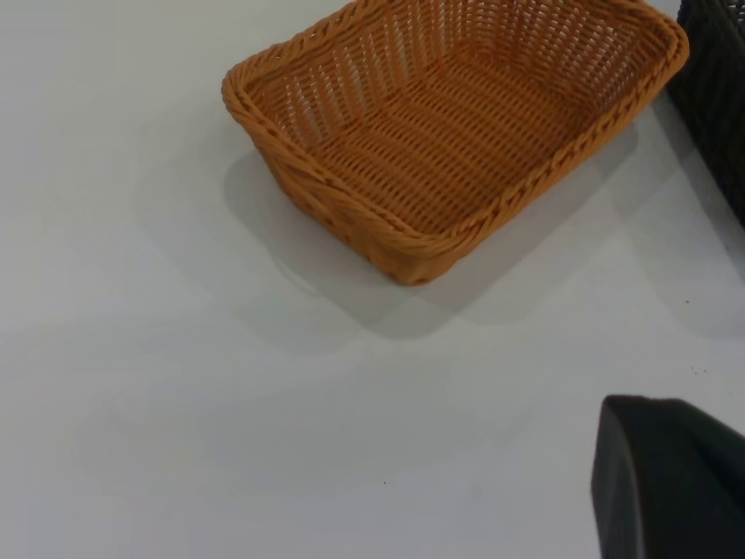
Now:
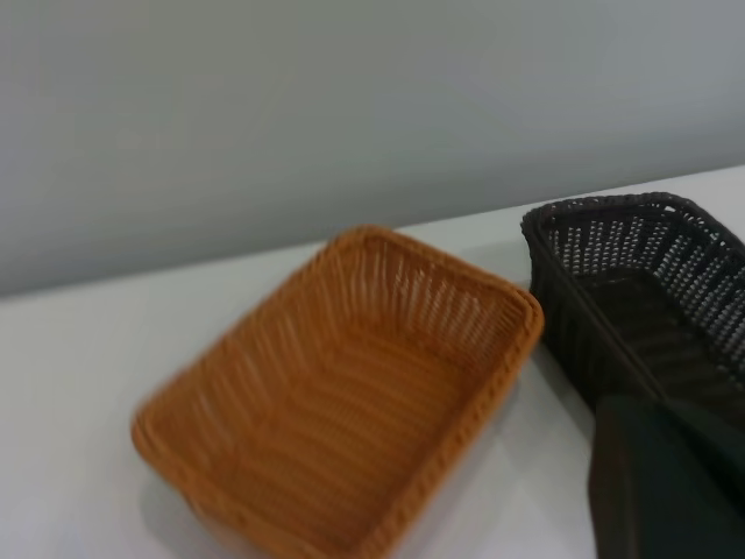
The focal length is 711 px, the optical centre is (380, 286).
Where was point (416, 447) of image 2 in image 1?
[513, 177]
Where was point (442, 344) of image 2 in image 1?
[559, 81]
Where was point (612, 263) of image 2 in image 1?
out of view
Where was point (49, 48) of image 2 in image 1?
out of view
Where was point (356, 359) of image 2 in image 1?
[461, 83]
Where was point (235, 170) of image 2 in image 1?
out of view
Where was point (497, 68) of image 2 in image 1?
out of view
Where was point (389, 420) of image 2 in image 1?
[488, 148]
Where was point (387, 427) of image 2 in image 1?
[484, 154]
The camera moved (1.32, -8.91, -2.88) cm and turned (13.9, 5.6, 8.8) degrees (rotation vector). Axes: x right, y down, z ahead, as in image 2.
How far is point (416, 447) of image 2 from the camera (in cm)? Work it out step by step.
In image 1: (513, 177)
Lens distortion: small
Corrected for the turn = (513, 177) rotated by (-13.9, -5.6, -8.8) degrees = (436, 337)
Disparity in y = 337 - 447 = -110 px
Pixels from centre = 337 - 286 = 51 px
Depth = (focal length · move down - pixels from centre · move ahead) / disparity = (711 · (-8.91) - 51 · (-2.88)) / (-110) = (-6335.01 - (-146.88)) / (-110) = -6188.13 / (-110) = 56.3 cm
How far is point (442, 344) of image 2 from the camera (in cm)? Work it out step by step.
In image 1: (559, 81)
Lens distortion: small
Corrected for the turn = (559, 81) rotated by (-13.9, -5.6, -8.8) degrees = (462, 242)
Disparity in y = 242 - 344 = -102 px
Pixels from centre = 242 - 286 = -44 px
Depth = (focal length · move down - pixels from centre · move ahead) / disparity = (711 · (-8.91) - (-44) · (-2.88)) / (-102) = (-6335.01 - 126.72) / (-102) = -6461.73 / (-102) = 63.4 cm
